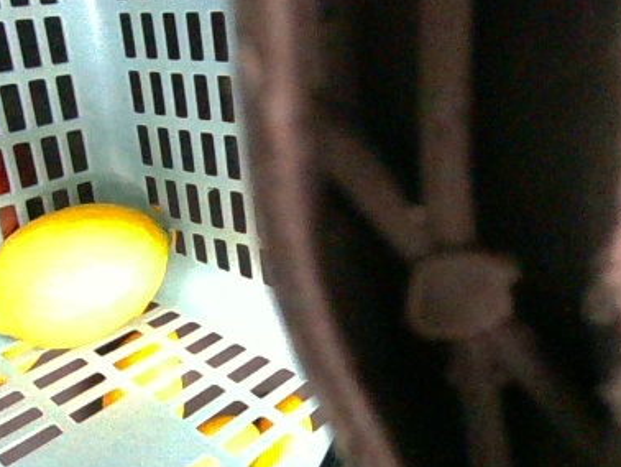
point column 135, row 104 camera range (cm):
32.0
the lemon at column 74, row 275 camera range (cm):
29.9
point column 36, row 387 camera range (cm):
29.4
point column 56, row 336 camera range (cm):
30.5
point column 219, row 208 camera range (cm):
30.8
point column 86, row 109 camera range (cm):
32.4
